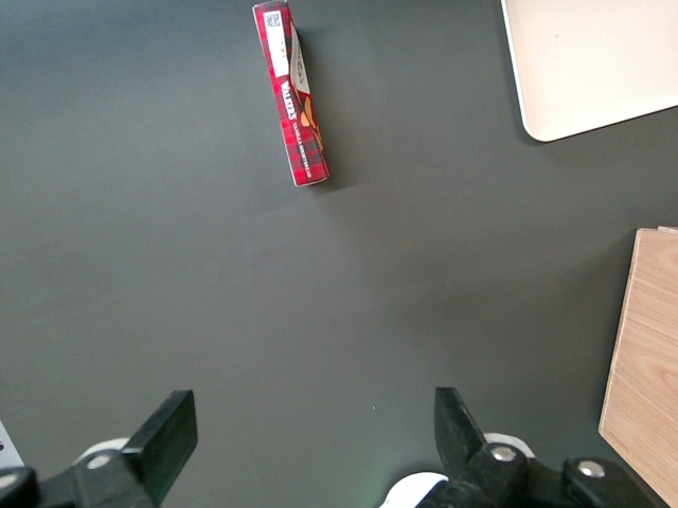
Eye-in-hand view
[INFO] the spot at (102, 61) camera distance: 58.0 centimeters.
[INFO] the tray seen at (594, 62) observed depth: 56.9 centimeters.
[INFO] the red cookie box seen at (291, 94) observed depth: 49.8 centimeters.
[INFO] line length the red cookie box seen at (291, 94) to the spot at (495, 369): 52.5 centimeters.
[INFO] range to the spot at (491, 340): 66.3 centimeters.
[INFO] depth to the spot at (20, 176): 61.6 centimeters.
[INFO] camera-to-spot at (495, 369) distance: 67.4 centimeters.
